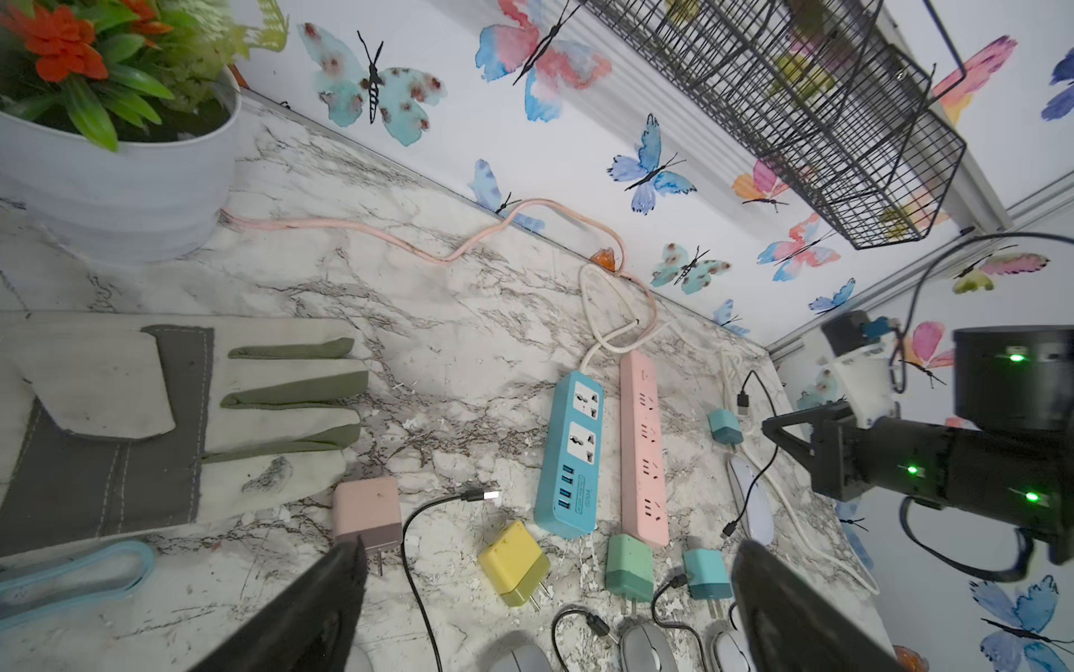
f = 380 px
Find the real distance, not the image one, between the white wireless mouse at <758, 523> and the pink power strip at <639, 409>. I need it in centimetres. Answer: 24.0 cm.
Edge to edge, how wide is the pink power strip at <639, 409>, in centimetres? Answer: 5.0 cm.
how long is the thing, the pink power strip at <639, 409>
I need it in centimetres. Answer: 22.4 cm.
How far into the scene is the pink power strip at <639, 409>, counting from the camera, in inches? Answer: 18.3 in.
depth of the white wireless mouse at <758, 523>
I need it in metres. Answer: 0.515 m.
